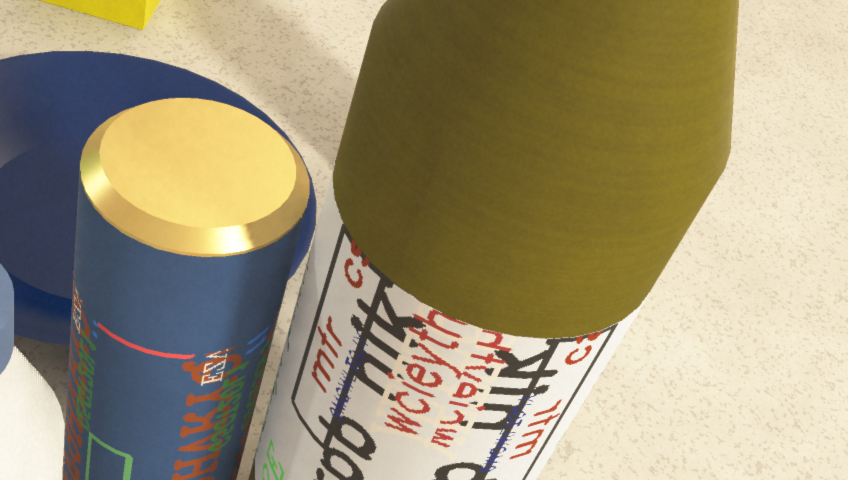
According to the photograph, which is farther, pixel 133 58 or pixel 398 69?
pixel 133 58

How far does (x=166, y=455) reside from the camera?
28.3cm

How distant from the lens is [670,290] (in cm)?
46.5

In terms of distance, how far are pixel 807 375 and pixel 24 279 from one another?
31.7 cm

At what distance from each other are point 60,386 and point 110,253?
0.432 ft

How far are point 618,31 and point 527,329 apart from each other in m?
0.063

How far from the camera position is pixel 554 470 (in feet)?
1.242

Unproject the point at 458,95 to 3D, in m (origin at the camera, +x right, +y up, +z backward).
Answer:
(0.006, 0.025, -0.184)

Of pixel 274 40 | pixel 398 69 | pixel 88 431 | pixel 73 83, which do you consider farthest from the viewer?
pixel 274 40

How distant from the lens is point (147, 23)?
1.645 ft

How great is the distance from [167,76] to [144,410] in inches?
8.37

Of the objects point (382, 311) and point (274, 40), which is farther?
point (274, 40)

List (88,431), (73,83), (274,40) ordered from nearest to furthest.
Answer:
1. (88,431)
2. (73,83)
3. (274,40)

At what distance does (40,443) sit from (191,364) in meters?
0.049

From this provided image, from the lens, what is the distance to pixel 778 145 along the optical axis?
1.882 ft

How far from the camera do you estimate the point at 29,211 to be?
394mm

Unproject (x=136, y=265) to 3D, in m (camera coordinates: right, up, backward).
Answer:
(-0.064, -0.006, -0.234)

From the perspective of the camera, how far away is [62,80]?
432 mm

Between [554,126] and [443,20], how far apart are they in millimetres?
28

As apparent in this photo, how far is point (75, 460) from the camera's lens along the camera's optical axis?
0.987ft

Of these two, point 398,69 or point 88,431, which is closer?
point 398,69

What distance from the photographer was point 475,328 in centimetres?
20.9

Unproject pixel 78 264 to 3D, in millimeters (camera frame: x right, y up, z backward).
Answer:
(-83, -6, -253)
